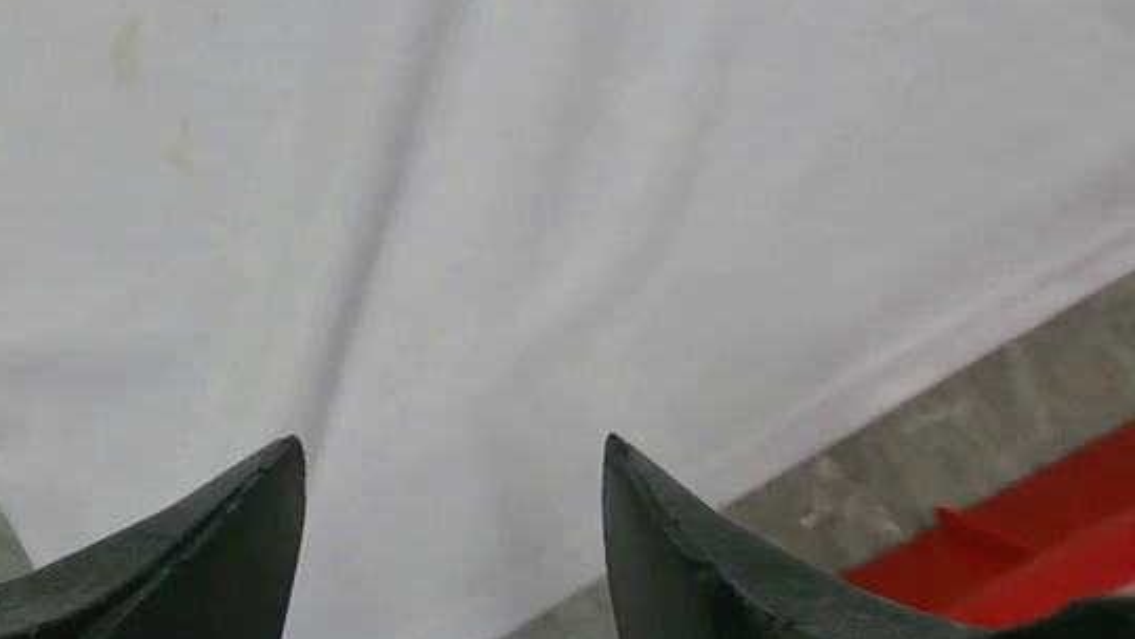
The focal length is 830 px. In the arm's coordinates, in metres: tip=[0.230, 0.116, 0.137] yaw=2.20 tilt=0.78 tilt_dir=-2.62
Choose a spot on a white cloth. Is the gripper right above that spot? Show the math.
White cloth: pixel (442, 167)
Going straight down, the gripper lands at: (427, 375)
Error right in the picture: about 0.006 m
Error up in the picture: about 0.069 m
Picture right, in the arm's axes = (cos(yaw), sin(yaw)) = (cos(2.20), sin(2.20)) = (-0.589, 0.808)
Picture up, in the arm's axes = (-sin(yaw), cos(yaw)) = (-0.808, -0.589)
Move = error right * picture right + error up * picture up = 0.006 * (-0.589, 0.808) + 0.069 * (-0.808, -0.589) = (-0.059, -0.036) m
New position = tip + move = (0.230, 0.116) + (-0.059, -0.036) = (0.171, 0.080) m
Length of the move = sqrt((-0.059)^2 + (-0.036)^2) = 0.069 m
Lined up (within 0.02 m)? 0.069 >= 0.02, so no
